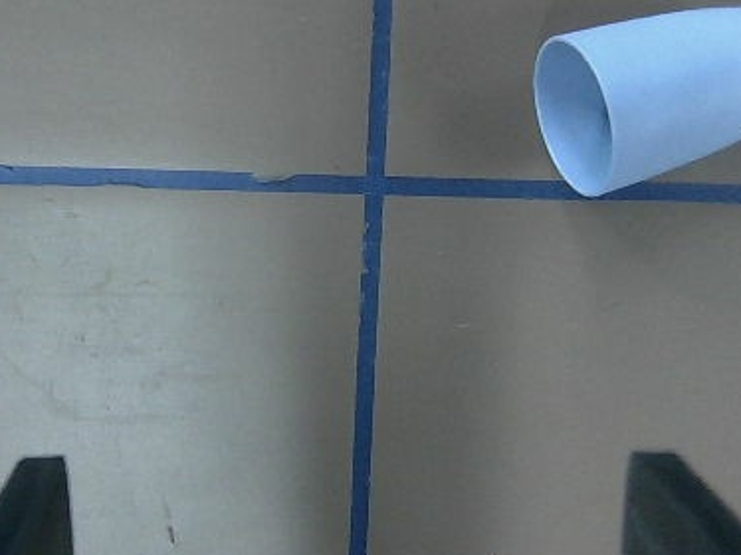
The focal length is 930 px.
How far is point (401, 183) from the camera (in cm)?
48.4
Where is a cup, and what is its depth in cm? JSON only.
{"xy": [648, 94], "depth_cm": 40.7}
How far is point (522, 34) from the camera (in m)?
0.476
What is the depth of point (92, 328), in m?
0.489
